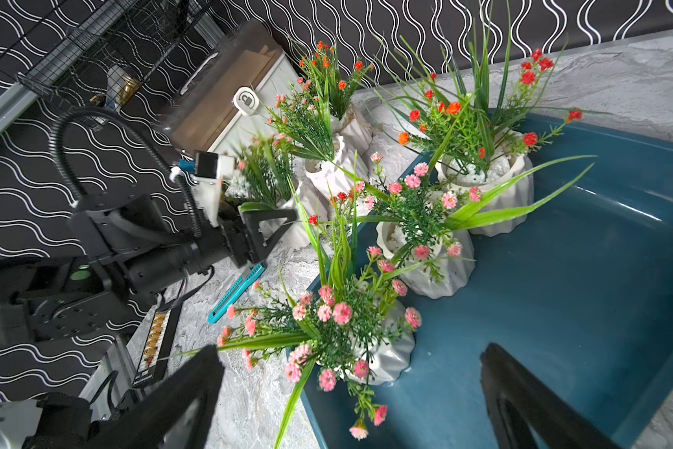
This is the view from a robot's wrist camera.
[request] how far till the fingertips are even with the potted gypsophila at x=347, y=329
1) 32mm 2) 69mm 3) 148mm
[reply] 2
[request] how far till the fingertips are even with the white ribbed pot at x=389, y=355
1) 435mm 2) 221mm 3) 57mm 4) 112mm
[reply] 4
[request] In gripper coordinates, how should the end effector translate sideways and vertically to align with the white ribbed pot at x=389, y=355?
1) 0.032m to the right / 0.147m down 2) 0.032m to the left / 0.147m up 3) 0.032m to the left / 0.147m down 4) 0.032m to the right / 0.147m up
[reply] 1
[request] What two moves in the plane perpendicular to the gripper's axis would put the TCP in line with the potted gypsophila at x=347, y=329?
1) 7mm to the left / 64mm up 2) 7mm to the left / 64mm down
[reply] 2
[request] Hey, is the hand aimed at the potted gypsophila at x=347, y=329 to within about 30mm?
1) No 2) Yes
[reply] 1
